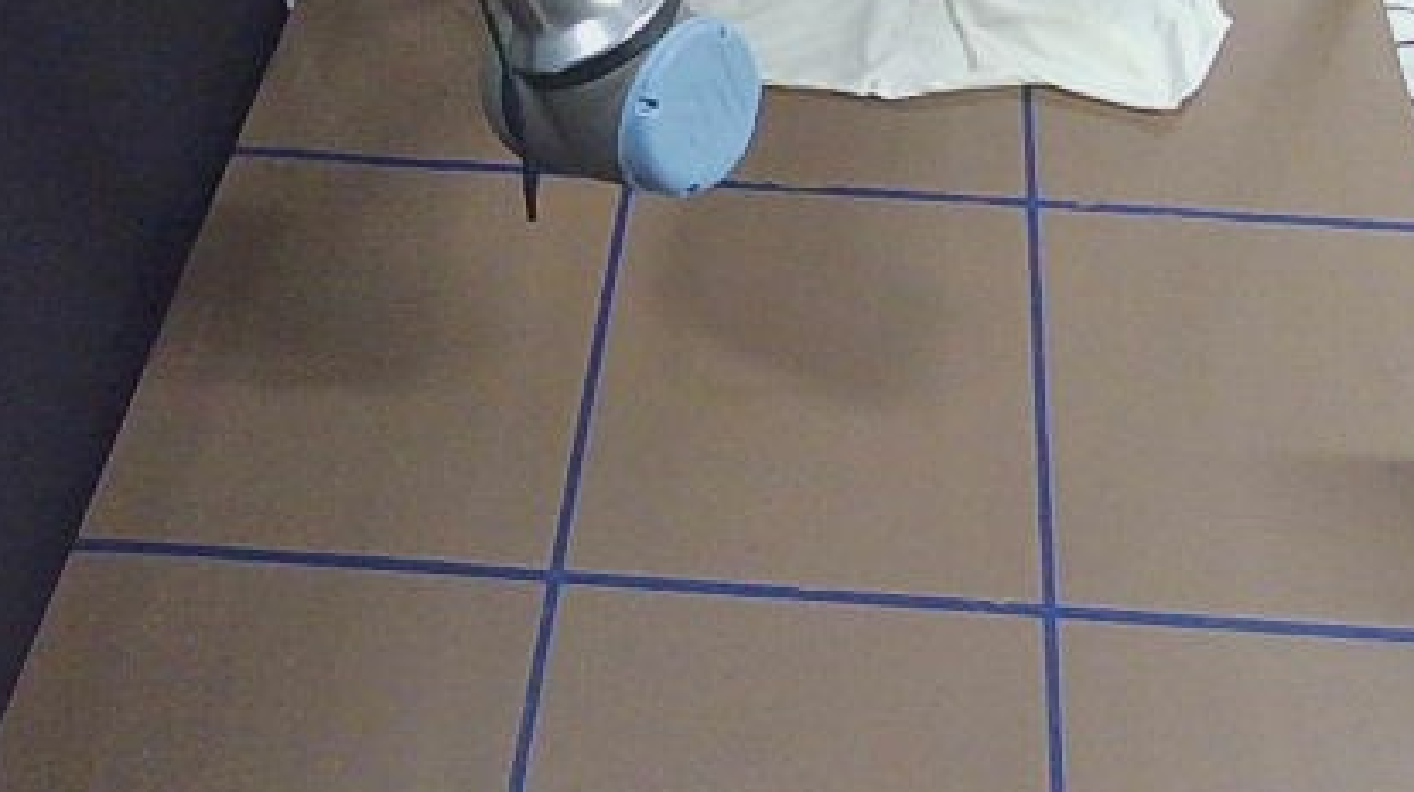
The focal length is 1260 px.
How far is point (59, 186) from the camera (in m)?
1.042
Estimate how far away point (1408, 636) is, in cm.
99.5
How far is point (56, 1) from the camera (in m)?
1.017
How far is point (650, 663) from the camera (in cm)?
98.2
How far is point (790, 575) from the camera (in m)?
1.022
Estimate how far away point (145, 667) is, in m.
0.979
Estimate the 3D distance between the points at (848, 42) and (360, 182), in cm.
52.2
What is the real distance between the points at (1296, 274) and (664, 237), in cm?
60.2
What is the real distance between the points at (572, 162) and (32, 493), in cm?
58.6
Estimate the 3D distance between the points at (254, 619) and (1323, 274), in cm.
98.3
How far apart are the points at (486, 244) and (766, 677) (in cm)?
48.8
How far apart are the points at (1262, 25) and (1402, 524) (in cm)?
57.2
